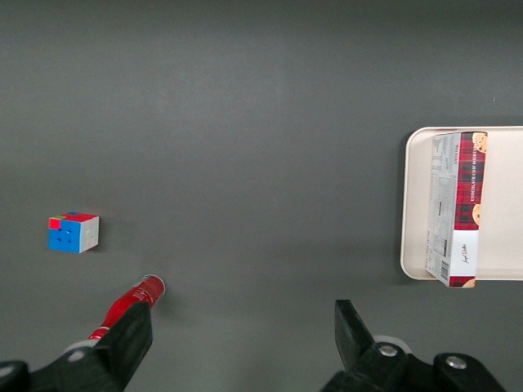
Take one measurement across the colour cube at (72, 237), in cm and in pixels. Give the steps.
Physical span ~ 7.4 cm
Opposite edges: (72, 252), (74, 212)
Span in the image = sqrt((74 - 72)**2 + (252 - 212)**2) = 40 px
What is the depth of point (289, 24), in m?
0.52
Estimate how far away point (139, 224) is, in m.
0.58
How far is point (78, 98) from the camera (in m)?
0.56
